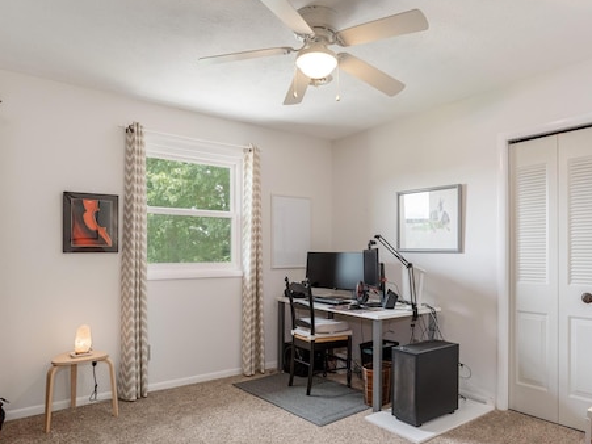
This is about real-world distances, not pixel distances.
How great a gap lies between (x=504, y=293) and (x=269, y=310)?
2.28m

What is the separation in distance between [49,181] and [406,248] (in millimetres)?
2944

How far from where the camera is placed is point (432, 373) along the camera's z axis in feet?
9.37

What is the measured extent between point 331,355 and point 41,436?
2.27 m

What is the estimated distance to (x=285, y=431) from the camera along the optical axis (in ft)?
9.24

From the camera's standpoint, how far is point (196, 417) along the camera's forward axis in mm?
3121

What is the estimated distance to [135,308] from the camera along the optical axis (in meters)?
3.55

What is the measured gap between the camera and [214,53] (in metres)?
2.81

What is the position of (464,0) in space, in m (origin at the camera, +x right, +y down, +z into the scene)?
(0.84, -1.10, 2.13)

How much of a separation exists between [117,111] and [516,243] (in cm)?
332

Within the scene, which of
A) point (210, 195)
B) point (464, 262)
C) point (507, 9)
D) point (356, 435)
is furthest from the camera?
point (210, 195)

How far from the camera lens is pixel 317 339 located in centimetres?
360

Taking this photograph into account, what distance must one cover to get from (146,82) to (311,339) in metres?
2.37

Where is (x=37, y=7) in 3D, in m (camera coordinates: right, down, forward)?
(-1.30, -1.09, 2.38)

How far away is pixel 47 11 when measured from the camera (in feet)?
7.92

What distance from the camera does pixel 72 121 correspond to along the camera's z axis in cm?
349

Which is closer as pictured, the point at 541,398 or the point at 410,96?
the point at 541,398

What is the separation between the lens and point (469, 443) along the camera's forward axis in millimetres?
2527

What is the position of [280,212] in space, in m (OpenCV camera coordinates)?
(-0.15, -0.10, 4.51)

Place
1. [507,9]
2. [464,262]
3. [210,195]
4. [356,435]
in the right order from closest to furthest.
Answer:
1. [507,9]
2. [356,435]
3. [464,262]
4. [210,195]

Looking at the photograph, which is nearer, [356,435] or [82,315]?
[356,435]

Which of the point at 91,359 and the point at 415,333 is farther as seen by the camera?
the point at 415,333

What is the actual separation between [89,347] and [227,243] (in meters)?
1.50
